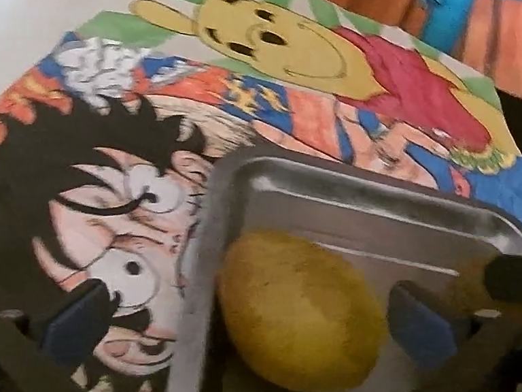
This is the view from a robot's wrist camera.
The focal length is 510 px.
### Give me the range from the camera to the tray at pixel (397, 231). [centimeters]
The camera is separated from the tray at pixel (397, 231) by 27.2 centimeters.

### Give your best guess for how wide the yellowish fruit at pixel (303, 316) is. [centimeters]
The span of the yellowish fruit at pixel (303, 316) from edge to edge is 6.2 centimeters.

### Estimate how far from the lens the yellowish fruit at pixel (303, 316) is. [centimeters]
The distance between the lens and the yellowish fruit at pixel (303, 316) is 15.9 centimeters.

